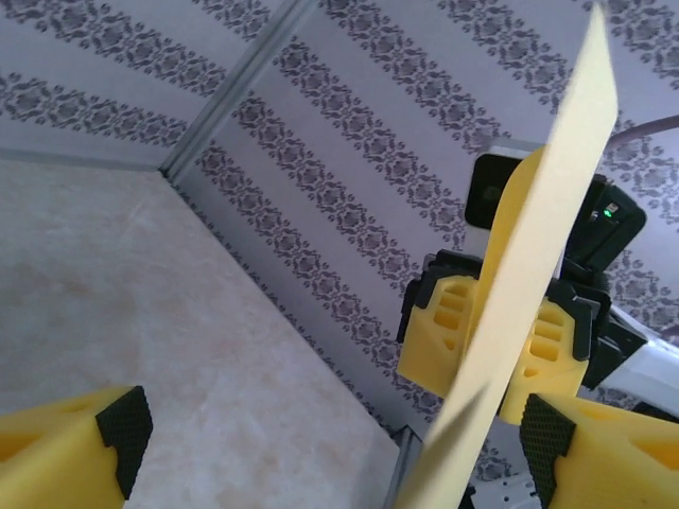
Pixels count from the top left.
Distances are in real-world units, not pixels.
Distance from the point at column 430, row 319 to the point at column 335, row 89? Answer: 27.6 inches
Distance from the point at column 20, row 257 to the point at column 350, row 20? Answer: 25.9 inches
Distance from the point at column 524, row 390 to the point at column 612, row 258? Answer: 7.3 inches
